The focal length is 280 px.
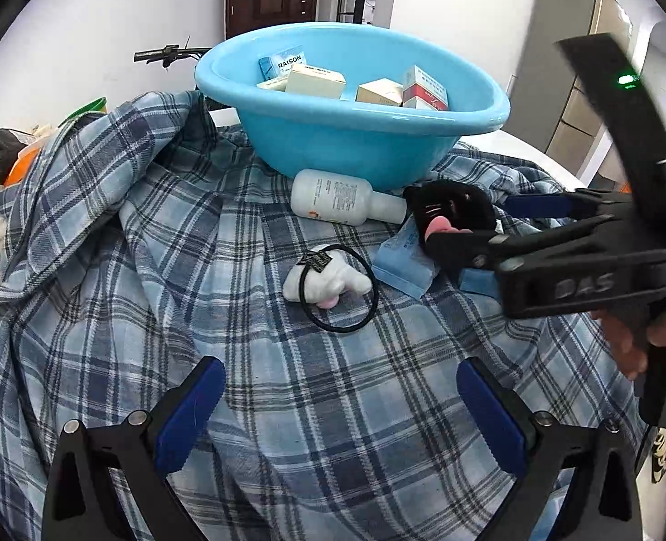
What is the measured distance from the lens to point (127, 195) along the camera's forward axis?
155 mm

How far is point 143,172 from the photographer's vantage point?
0.163m

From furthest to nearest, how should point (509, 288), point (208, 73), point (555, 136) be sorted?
point (555, 136) > point (208, 73) > point (509, 288)

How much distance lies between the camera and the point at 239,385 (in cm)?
14.2

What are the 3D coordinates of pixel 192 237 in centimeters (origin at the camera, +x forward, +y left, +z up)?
(19.1, 10.7, 2.6)

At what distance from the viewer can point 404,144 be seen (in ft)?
0.598

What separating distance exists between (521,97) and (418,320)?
6.608 ft

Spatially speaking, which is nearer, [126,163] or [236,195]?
[126,163]

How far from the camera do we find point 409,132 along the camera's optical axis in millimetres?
143

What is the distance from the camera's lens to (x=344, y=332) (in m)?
0.167

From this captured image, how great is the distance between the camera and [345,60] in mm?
311

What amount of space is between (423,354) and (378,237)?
102 millimetres

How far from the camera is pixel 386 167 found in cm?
21.1

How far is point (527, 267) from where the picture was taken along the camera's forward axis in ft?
0.238

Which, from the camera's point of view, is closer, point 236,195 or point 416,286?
point 416,286

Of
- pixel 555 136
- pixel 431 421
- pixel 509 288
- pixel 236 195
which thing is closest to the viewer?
pixel 509 288

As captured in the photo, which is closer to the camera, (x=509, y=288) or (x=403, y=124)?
(x=509, y=288)

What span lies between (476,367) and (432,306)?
0.313 feet

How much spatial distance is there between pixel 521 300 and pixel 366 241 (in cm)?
15.1

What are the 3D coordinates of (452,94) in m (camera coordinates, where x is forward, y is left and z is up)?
(0.265, -0.143, 0.215)

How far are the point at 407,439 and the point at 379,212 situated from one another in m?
0.165

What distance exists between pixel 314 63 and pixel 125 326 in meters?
0.376

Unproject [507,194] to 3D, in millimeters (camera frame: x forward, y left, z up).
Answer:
(247, -185, 83)
